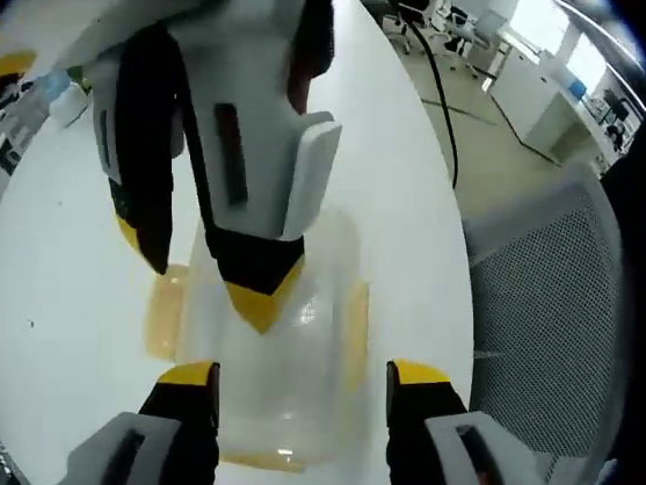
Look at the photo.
how far away is the surface at [502, 110] from the surface at [145, 245]
Measure in cm.
Answer:
294.8 centimeters
What's the depth of the surface at [502, 110] in this frame? Measure in cm.
Answer:
178.2 centimeters
Out of the surface at [145, 245] and the surface at [329, 443], which one is the farther away?
Answer:
the surface at [329, 443]
Could you figure out which of the surface at [328, 193] and the surface at [440, 326] is farther away?
Answer:
the surface at [328, 193]
How far is the surface at [328, 193] from the surface at [469, 239]? Measure in cm.
Answer:
17.0 centimeters
Could you figure out which of the surface at [469, 239] and the surface at [512, 355] is farther away?
Answer:
the surface at [469, 239]
